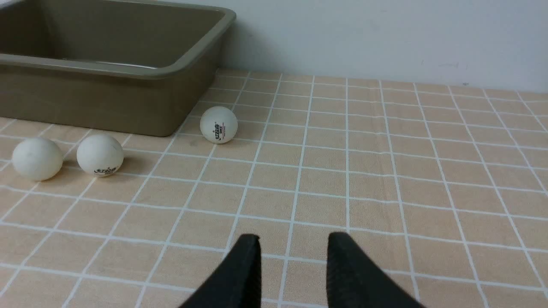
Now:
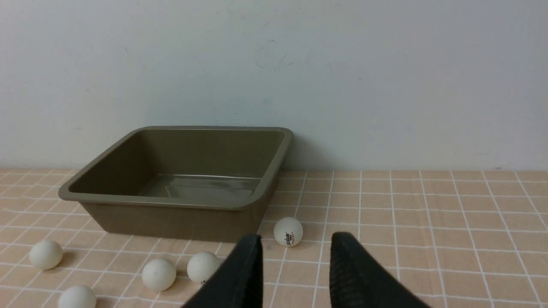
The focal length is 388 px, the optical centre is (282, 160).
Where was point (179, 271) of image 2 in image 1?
[68, 160]
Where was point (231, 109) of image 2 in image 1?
out of view
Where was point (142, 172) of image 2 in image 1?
[39, 51]
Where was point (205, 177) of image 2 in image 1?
[123, 66]
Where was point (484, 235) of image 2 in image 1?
[448, 145]
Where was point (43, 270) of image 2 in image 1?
out of view
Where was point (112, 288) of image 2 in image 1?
out of view
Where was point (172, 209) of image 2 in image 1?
[62, 79]
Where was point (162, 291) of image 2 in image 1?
[41, 182]
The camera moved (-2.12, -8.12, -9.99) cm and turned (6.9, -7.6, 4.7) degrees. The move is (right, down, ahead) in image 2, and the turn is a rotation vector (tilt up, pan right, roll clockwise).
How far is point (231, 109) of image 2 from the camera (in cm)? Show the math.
Same point in image 1: out of view, so can't triangulate
Depth ~ 67.1 cm
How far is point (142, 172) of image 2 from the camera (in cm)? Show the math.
Same point in image 1: (39, 51)
Lens distortion: small
With the camera's turn undone = (39, 51) rotated by (-6.9, 7.6, -4.7) degrees = (104, 122)
Parallax in y = 122 - 172 = -50 px
Pixels from centre = 122 - 160 = -38 px
Depth = (focal length * move down - pixels from centre * move ahead) / parallax = (388 * (-8.12) - (-38) * (-9.99)) / (-50) = (-3150.56 - 379.62) / (-50) = -3530.18 / (-50) = 70.6 cm
